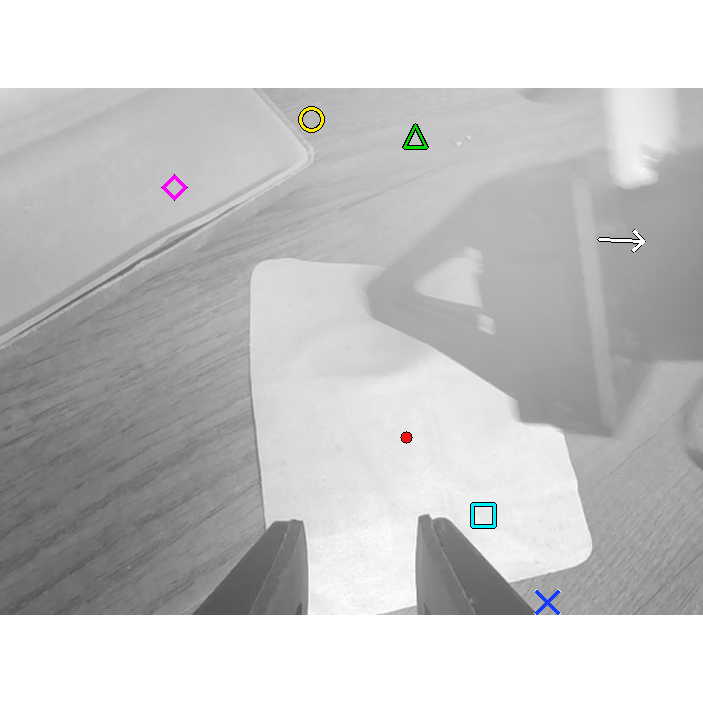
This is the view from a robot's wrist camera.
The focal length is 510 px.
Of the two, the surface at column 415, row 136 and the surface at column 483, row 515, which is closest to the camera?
The surface at column 483, row 515
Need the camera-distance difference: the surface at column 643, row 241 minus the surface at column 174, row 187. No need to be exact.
-9 cm
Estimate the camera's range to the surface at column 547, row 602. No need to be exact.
20 cm
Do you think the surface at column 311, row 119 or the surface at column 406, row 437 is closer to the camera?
The surface at column 406, row 437
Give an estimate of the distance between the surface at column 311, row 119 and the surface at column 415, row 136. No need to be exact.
5 cm
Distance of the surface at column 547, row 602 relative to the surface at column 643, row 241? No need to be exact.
15 cm
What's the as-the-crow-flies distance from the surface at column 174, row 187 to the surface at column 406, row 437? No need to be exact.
14 cm
